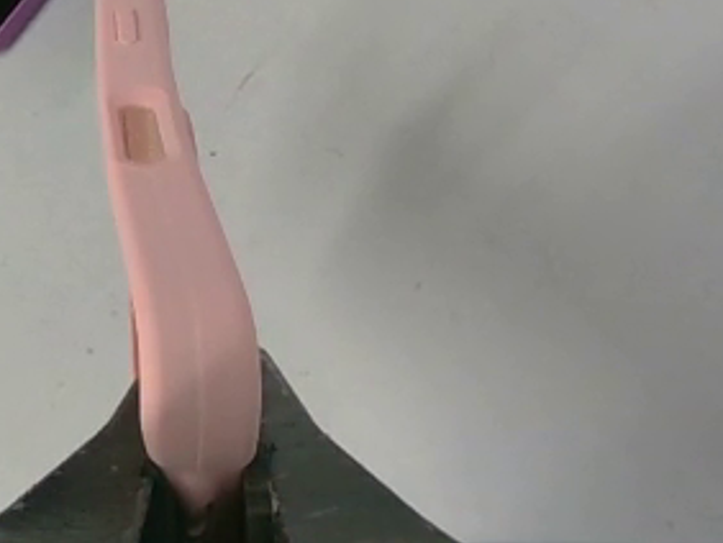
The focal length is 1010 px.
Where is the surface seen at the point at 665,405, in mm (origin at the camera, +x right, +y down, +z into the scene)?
(78, 35, 273)

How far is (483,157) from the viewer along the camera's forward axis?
0.998 feet

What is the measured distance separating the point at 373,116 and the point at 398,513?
0.24 meters

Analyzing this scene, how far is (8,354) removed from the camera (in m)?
0.36

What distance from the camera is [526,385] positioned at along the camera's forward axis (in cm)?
28.7

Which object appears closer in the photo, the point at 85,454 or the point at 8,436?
the point at 85,454

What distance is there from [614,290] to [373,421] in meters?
0.08

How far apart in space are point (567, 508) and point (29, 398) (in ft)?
0.62

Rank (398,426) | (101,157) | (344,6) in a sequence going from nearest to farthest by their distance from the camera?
(398,426), (344,6), (101,157)

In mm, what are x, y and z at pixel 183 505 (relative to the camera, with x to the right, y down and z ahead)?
(-17, 22, 92)

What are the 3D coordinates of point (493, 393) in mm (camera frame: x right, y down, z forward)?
(36, 34, 290)

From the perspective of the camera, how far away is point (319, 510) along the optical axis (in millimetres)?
86

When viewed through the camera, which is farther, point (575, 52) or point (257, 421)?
point (575, 52)

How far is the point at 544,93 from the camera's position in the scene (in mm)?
301

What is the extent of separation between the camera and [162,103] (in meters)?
0.14

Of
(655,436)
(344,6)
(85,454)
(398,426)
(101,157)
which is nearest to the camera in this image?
(85,454)

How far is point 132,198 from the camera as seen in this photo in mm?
120

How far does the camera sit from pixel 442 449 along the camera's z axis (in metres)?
0.29

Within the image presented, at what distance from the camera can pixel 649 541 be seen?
0.27 meters

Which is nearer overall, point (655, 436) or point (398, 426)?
point (655, 436)

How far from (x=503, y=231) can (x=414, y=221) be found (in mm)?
28

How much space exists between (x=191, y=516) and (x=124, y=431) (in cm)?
1.6

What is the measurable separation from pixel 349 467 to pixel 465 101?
0.23 meters
